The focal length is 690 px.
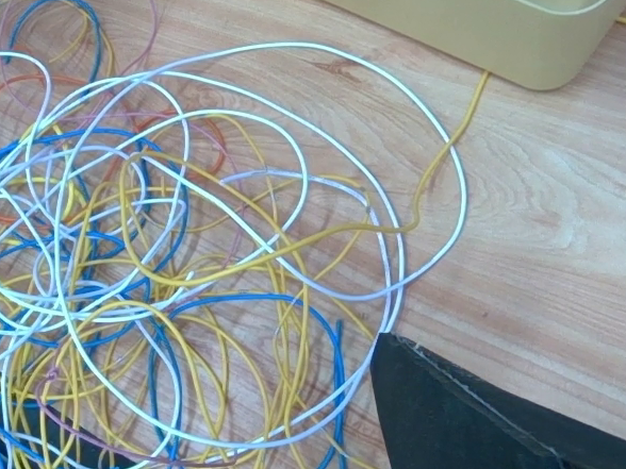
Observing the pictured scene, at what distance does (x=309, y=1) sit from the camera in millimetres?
340

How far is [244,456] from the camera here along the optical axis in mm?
279

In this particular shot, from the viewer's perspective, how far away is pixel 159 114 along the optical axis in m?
0.33

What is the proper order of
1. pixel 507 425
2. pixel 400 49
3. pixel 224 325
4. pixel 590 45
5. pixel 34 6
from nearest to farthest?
pixel 507 425
pixel 590 45
pixel 224 325
pixel 400 49
pixel 34 6

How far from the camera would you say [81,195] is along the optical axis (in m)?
0.32

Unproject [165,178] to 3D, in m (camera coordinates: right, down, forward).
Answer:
(-0.071, -0.027, 0.324)

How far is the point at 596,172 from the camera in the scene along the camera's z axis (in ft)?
0.98

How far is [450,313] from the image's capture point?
29.0cm

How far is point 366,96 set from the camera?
1.058 feet

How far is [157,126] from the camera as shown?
0.32 metres

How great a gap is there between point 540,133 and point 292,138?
0.328 feet

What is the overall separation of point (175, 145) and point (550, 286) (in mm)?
175

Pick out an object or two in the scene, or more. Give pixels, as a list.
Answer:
- cables (139, 295)

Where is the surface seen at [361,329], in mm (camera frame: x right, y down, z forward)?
(19, 39, 290)

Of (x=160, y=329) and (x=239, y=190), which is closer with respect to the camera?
(x=160, y=329)

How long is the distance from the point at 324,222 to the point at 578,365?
0.369 ft

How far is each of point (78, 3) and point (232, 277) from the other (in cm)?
18.0

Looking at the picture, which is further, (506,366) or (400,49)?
(400,49)
